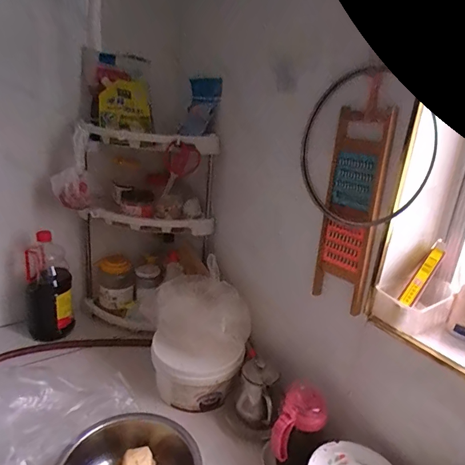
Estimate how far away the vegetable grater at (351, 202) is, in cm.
64.4
